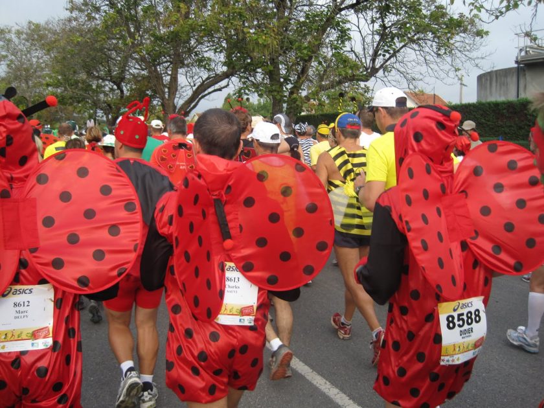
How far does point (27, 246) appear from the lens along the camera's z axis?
1.90 m

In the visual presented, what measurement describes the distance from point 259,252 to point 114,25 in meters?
17.1

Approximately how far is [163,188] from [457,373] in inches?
80.7

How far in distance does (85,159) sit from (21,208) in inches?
12.6

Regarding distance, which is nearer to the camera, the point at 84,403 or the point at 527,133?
the point at 84,403

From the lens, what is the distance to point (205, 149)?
2.09 m

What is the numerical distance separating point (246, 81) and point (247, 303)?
1350 cm

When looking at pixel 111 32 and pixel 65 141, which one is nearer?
pixel 65 141

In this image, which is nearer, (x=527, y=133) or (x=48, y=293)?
(x=48, y=293)

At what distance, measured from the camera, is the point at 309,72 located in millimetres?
14227

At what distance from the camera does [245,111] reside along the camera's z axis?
5691 mm

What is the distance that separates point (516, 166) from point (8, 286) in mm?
2259

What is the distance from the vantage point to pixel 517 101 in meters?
18.0

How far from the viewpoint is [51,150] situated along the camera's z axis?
635cm

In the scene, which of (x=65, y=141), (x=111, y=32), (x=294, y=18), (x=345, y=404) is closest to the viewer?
(x=345, y=404)

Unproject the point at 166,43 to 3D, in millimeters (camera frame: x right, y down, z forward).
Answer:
(-3511, -5315, 15836)

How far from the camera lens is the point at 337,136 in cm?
447

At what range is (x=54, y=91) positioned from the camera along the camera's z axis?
20375 millimetres

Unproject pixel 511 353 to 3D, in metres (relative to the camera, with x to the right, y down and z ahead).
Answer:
(2.10, 1.31, 4.18)

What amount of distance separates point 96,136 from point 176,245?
4887 millimetres

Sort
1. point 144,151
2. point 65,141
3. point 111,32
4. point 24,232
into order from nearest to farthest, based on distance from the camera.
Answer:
point 24,232 → point 144,151 → point 65,141 → point 111,32

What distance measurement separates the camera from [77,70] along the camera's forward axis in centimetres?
1881

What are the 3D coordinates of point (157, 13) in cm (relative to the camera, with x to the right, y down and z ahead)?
(-375, -625, 1566)
